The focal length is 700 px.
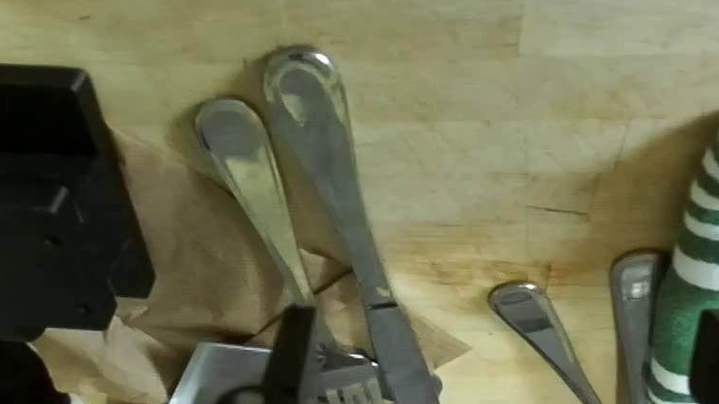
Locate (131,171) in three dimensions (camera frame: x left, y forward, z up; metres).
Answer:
(0.082, 0.254, 0.011)

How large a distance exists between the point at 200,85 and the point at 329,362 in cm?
14.2

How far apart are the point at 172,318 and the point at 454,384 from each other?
14.1 centimetres

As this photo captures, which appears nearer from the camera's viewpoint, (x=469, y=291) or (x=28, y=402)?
(x=469, y=291)

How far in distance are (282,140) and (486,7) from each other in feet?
0.267

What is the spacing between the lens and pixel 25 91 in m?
0.221

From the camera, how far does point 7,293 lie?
23.6 cm

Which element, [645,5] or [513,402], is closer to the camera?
[645,5]

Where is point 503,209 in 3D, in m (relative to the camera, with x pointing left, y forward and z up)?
(-0.054, 0.263, -0.003)

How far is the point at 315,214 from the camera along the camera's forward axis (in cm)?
26.9

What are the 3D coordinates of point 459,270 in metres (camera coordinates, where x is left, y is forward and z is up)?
(-0.041, 0.287, -0.029)

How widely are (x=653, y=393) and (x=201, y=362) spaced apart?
206 millimetres

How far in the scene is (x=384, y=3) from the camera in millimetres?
210

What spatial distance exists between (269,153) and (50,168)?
0.233 feet

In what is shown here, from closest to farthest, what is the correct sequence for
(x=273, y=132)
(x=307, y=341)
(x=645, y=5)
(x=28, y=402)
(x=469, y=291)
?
(x=307, y=341) → (x=645, y=5) → (x=273, y=132) → (x=469, y=291) → (x=28, y=402)

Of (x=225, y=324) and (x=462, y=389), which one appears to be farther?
(x=462, y=389)

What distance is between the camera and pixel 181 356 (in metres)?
0.319

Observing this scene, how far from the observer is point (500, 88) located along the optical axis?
227 millimetres

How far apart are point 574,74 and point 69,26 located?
0.156 meters

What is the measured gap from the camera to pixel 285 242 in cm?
26.7

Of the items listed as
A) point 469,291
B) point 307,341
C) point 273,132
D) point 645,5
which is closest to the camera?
point 307,341

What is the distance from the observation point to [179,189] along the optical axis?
0.858 ft

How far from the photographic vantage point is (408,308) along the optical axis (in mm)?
306
